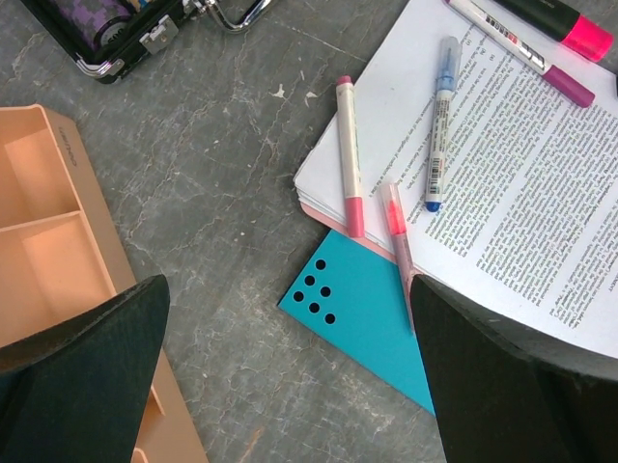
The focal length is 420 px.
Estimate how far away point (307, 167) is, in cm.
32.0
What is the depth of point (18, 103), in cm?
33.9
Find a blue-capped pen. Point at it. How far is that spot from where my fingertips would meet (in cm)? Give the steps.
Where the fingertips would meet: at (288, 285), depth ~ 14.9 cm
Blue-capped pen: at (451, 47), depth ~ 32.0 cm
Ahead = object depth - fingertip depth = 32.0 - 14.9 = 17.1 cm
Right of the fingertips ~ 12.3 cm
Down from the fingertips ~ -16.1 cm
Distance = sqrt(ahead**2 + right**2 + down**2) = sqrt(17.1**2 + 12.3**2 + (-16.1)**2) = 26.5 cm
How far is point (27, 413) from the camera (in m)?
0.07
